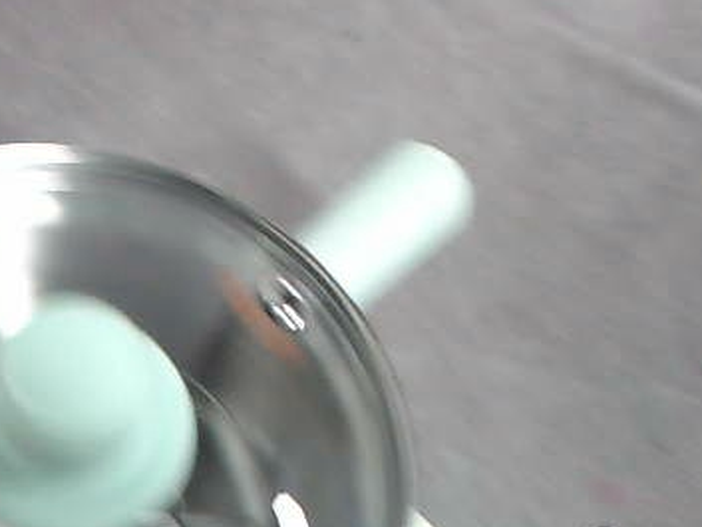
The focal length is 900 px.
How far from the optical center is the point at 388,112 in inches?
18.34

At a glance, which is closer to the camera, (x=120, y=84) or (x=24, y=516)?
(x=24, y=516)

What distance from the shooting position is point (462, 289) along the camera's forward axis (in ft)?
1.40

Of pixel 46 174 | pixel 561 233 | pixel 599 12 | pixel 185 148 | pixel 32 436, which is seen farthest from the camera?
pixel 599 12

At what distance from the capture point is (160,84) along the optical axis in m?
0.43

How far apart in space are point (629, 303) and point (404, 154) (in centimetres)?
19.5

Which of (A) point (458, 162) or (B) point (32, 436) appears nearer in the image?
(B) point (32, 436)

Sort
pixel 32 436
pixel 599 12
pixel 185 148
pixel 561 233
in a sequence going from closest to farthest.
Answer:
pixel 32 436
pixel 185 148
pixel 561 233
pixel 599 12

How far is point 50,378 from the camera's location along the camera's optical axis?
16.1 cm

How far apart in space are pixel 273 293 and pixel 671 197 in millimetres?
327

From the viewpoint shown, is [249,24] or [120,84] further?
[249,24]

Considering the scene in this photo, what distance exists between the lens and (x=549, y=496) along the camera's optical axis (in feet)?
1.26

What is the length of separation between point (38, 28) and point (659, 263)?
32.2cm

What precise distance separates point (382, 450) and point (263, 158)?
0.782 ft

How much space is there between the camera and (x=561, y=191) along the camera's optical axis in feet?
1.55

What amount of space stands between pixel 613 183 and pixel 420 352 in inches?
6.04

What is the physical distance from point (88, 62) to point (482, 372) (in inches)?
9.20

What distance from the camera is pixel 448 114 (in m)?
0.48

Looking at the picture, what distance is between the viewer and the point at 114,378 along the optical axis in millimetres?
164

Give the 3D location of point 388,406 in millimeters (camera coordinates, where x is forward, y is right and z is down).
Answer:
(218, 9, 35)

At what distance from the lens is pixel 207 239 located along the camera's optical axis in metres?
0.23

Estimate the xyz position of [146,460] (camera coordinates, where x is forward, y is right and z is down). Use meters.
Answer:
(0.172, -0.040, 0.039)

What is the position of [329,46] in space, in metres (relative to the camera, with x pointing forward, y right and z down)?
(0.477, -0.012, -0.111)
